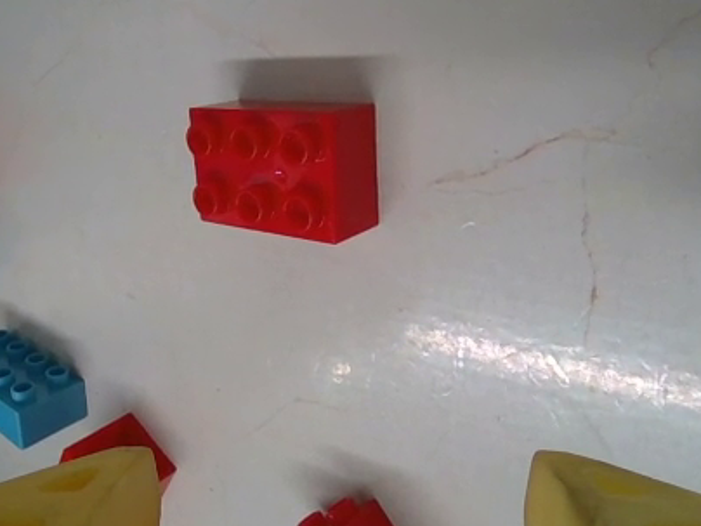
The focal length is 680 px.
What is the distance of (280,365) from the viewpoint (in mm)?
217

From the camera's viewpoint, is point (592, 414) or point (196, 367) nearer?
point (592, 414)

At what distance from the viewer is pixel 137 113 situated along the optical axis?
22.3 cm

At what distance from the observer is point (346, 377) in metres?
0.202

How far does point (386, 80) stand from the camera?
165mm

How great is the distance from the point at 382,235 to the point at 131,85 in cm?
10.5

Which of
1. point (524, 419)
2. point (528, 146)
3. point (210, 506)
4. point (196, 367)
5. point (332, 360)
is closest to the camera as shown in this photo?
point (528, 146)

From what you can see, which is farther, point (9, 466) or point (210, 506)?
point (9, 466)

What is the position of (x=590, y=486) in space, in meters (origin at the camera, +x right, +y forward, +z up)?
(0.028, 0.081, -0.026)

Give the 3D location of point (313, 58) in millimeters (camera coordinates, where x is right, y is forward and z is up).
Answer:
(-10, 175, 53)

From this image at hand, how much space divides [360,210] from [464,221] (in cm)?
2.6

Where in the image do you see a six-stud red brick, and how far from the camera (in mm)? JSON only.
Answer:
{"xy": [285, 170], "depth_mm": 166}

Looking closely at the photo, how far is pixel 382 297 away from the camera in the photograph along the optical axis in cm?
18.5

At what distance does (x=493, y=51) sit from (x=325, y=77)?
4.7cm

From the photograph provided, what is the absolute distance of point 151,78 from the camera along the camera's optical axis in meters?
0.215

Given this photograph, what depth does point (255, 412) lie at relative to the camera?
0.231m

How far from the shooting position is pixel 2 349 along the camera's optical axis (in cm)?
31.3

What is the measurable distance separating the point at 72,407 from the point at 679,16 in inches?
10.61
